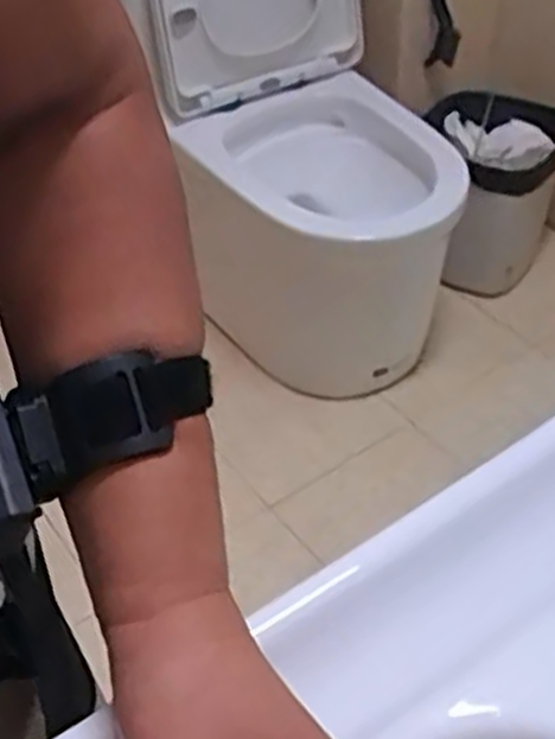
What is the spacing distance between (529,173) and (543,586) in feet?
4.293

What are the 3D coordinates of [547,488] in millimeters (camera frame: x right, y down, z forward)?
(131, 58, 447)

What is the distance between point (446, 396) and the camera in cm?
167.6

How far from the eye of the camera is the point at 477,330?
1772mm

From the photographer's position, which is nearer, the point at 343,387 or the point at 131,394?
the point at 131,394

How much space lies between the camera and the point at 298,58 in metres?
1.569

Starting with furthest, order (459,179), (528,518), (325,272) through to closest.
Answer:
(325,272) → (459,179) → (528,518)

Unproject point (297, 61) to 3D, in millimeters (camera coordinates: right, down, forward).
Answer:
(33, -532, 1576)

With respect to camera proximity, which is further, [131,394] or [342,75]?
[342,75]

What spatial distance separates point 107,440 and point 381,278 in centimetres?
126.4

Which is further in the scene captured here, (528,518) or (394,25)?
(394,25)

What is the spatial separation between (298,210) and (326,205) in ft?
0.164

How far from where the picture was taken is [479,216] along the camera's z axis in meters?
1.709

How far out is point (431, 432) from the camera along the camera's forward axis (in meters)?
1.569

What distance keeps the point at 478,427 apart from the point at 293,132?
0.633 meters

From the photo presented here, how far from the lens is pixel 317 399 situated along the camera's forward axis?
1.585m

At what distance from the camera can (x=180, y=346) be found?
0.323 meters

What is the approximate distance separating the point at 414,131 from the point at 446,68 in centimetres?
29.5

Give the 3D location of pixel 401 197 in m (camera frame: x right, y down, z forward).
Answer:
(0.203, -0.282, 1.505)

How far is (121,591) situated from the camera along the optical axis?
0.291 m

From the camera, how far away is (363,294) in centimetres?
154.9

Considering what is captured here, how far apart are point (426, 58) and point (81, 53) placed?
1.551 metres

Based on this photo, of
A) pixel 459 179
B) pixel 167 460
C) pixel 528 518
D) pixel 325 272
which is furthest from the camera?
pixel 325 272
